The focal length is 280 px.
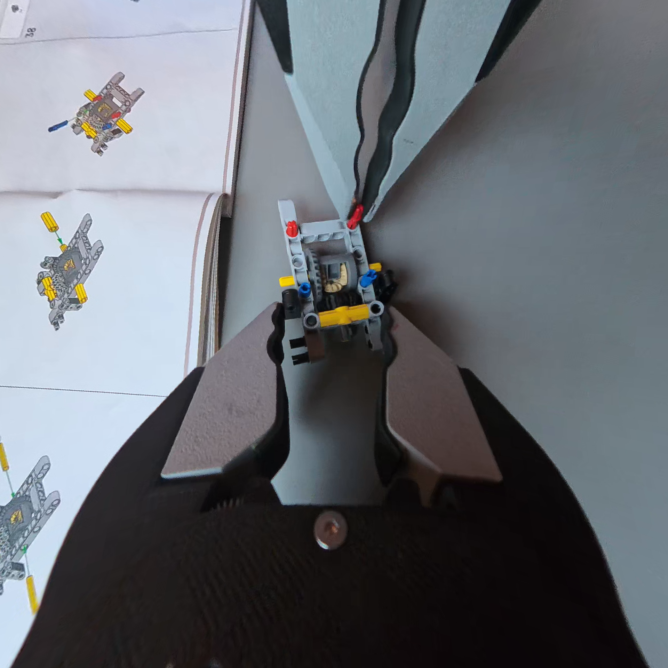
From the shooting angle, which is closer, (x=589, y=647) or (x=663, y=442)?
(x=589, y=647)

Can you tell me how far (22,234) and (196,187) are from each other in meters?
0.103

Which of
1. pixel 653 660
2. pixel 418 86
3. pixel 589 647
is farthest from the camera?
pixel 653 660

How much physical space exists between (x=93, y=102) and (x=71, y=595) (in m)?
0.272

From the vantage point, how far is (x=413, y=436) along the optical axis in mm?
70

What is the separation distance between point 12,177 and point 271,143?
16.9cm

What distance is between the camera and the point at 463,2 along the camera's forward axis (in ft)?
0.242

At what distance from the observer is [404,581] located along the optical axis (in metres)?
0.044

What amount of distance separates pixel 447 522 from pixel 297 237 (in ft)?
0.430

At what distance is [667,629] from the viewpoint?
0.394 ft

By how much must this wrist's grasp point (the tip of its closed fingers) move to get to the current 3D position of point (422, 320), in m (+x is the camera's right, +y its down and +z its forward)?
(0.048, 0.008, 0.000)

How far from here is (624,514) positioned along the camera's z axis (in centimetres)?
13.0

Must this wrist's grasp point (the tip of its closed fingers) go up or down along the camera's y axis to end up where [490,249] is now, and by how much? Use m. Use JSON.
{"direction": "up", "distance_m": 0.032}

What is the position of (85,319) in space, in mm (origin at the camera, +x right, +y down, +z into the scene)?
(-138, -8, 155)

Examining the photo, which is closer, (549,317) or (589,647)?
(589,647)

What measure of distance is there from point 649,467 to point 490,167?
175 millimetres

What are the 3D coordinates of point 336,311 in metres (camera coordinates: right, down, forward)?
(0.001, -0.011, 0.134)

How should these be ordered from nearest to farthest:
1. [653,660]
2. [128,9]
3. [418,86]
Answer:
[418,86] < [653,660] < [128,9]

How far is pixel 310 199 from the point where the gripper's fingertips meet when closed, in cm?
7.0

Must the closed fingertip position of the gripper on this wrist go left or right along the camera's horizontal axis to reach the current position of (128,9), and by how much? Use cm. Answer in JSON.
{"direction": "left", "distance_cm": 14.8}

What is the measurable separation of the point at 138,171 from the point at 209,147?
0.153ft

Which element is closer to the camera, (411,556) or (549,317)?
(411,556)

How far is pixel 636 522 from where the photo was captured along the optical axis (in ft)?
0.422

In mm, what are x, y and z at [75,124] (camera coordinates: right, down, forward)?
(-172, -139, 186)

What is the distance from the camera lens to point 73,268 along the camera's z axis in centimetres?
16.0

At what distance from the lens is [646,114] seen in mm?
167

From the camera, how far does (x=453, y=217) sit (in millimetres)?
162
